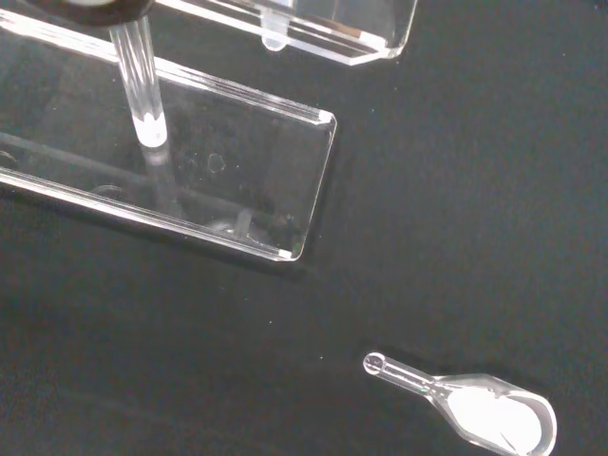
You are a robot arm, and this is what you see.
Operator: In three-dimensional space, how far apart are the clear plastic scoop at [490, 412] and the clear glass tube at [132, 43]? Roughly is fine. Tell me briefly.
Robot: Somewhere around 254 millimeters.
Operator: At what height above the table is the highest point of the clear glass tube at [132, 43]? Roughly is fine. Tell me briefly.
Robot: It reaches 103 millimeters.
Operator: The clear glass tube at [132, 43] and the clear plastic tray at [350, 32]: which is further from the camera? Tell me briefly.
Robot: I'd go with the clear glass tube.
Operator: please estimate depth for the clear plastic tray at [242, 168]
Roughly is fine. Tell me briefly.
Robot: I'd say 339 millimeters.
